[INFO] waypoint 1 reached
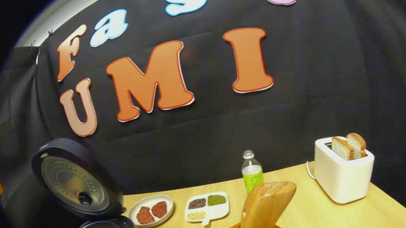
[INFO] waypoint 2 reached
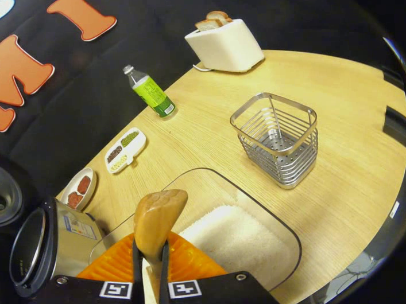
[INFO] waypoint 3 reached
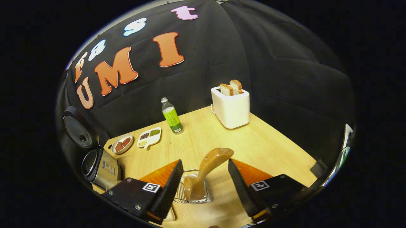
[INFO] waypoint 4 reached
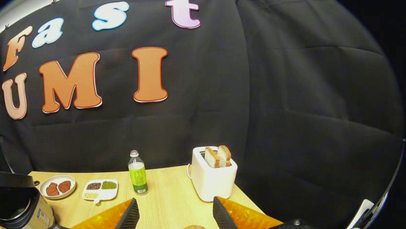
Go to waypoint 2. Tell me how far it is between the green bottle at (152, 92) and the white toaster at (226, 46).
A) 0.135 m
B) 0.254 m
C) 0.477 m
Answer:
B
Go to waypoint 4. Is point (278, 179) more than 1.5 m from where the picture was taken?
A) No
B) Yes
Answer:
A
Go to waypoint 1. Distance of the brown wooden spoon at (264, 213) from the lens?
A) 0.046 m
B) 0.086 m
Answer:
B
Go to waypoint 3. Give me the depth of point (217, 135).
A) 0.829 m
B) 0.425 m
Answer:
B
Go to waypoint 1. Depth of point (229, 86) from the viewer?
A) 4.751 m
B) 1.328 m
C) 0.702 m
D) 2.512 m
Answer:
C
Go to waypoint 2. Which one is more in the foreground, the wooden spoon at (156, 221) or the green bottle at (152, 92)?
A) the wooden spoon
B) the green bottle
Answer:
A
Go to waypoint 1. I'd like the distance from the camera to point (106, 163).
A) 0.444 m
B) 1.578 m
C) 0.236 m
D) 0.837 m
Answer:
D
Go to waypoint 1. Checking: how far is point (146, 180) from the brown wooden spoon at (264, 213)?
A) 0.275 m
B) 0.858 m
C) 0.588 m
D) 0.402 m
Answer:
B
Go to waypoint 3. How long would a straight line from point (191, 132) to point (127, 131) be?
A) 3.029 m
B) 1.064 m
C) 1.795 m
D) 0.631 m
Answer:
D
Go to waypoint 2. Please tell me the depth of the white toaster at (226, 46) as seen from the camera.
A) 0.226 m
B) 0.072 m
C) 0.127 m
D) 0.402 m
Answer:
D
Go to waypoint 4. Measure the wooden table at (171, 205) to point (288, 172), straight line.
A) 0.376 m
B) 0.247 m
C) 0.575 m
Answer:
C
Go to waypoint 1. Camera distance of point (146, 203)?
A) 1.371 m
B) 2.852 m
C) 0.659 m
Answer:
C
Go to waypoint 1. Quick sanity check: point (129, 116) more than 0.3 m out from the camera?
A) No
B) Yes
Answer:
B
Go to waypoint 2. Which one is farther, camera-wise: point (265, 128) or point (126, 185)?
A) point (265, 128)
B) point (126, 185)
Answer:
B
